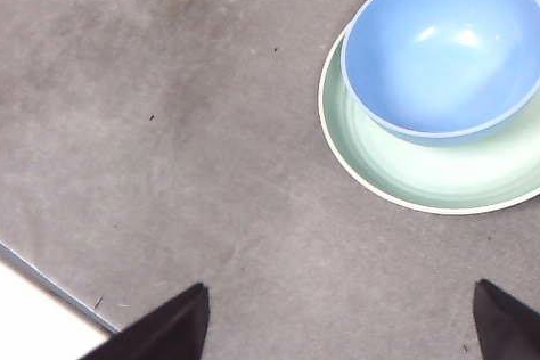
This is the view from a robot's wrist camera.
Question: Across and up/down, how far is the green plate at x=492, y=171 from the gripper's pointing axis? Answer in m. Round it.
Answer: right: 0.11 m, down: 0.05 m

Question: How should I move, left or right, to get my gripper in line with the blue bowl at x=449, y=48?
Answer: right

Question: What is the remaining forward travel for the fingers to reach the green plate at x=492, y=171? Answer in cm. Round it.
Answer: 23 cm

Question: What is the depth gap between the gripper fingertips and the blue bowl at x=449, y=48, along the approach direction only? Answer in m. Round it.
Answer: 0.31 m

